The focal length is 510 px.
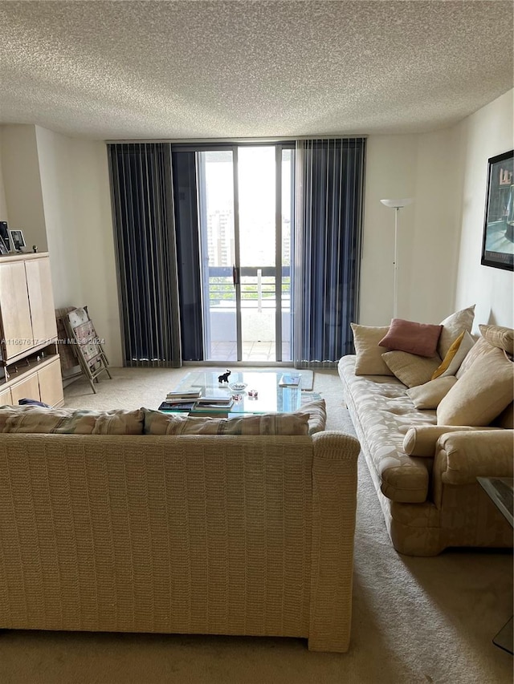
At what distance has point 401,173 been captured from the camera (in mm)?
5168

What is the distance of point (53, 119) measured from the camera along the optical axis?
437 cm

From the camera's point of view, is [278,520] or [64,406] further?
[64,406]

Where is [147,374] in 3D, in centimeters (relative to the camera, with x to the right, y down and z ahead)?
(-118, 35, 548)

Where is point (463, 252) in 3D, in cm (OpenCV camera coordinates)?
(189, -82, 466)

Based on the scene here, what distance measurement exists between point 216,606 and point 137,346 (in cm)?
417

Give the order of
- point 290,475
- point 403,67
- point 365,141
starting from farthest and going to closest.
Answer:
point 365,141, point 403,67, point 290,475

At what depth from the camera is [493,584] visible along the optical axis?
86.2 inches

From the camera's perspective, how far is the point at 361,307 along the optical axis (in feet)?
18.0

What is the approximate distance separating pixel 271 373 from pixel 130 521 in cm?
242

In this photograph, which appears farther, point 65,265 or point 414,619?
point 65,265

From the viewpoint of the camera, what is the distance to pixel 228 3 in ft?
6.86

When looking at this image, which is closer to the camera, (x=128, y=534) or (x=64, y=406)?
(x=128, y=534)

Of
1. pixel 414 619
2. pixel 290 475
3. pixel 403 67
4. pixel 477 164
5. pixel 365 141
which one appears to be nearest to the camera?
pixel 290 475

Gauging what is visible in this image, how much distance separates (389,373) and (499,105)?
2.11 m

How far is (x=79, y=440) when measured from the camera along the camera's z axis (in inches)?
68.5

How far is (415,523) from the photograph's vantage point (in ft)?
7.73

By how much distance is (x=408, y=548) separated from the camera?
2.40m

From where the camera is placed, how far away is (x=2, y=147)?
4.64 m

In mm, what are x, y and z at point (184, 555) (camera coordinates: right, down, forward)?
(-256, 753, 1801)

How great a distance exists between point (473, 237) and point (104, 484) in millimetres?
3817

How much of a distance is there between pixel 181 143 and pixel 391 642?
15.7ft

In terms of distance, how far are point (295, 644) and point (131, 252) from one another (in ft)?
14.5
